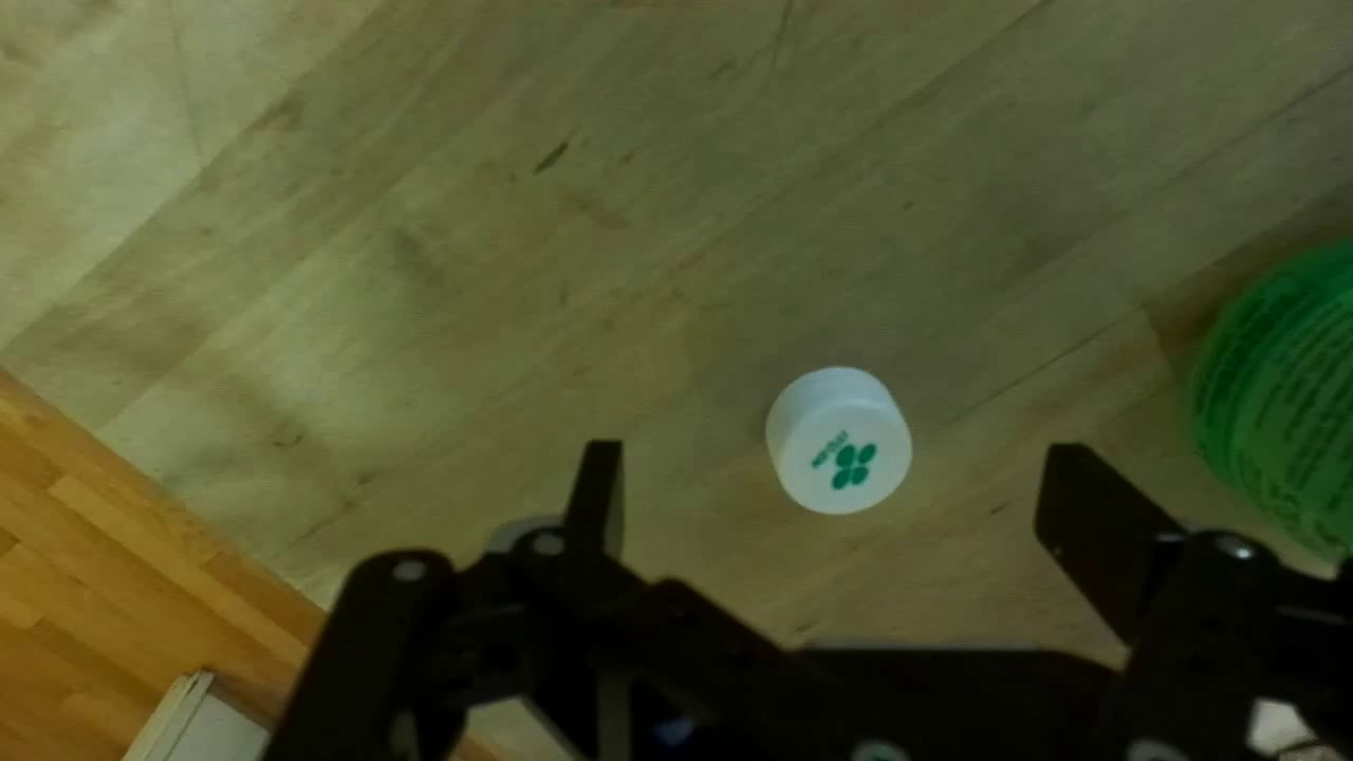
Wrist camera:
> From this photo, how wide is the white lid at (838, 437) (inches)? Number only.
1.1
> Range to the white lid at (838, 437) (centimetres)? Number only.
16.5
